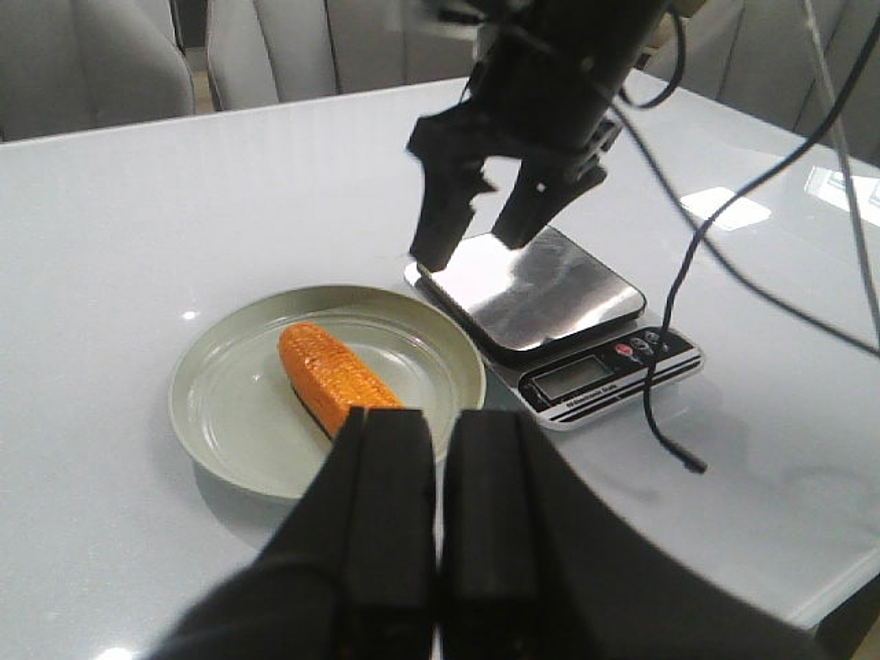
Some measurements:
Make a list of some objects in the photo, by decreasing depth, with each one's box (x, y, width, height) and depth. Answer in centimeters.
gray chair: [206, 0, 267, 110]; 110.3 cm
gray chair: [0, 0, 195, 140]; 97.7 cm
digital kitchen scale: [406, 227, 297, 203]; 46.5 cm
light green plate: [169, 286, 316, 213]; 42.8 cm
orange carrot: [278, 322, 125, 115]; 40.6 cm

